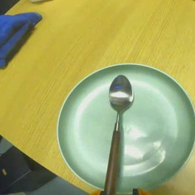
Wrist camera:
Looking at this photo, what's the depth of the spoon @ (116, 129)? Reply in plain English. From the lens, the spoon @ (116, 129) is about 266 mm away.
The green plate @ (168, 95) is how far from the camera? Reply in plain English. Seen from the camera, the green plate @ (168, 95) lies at a depth of 274 mm.
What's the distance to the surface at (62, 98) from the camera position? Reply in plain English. The range from the camera to the surface at (62, 98) is 339 mm.
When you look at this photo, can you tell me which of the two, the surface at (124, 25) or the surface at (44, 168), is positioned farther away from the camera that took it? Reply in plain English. Of the surface at (124, 25) and the surface at (44, 168), the more remote from the camera is the surface at (44, 168).
